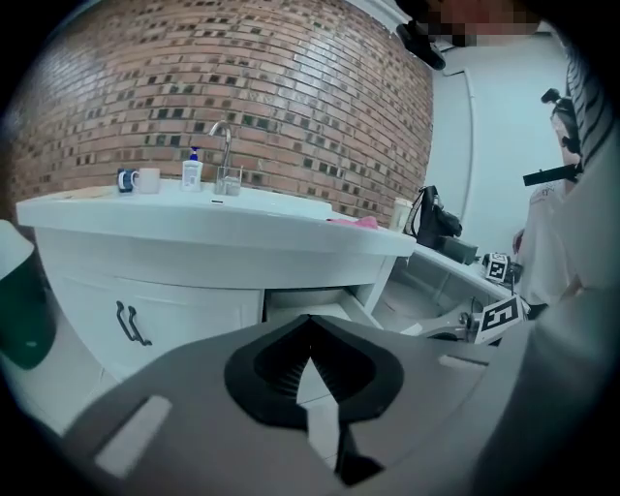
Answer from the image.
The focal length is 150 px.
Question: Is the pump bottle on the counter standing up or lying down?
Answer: Standing upright

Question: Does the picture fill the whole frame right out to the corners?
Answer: No, the corners are dark

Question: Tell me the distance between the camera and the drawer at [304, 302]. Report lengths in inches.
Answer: 15.8 in

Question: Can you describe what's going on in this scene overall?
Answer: A wide, fisheye view looks past a grey and black gripper toward a white counter with cabinets, set against a brick wall. A faucet, a pump bottle and a few small items sit on the counter, and a green and white object stands at the left. On the right there are a black bag, black-and-white printed markers and part of a person.

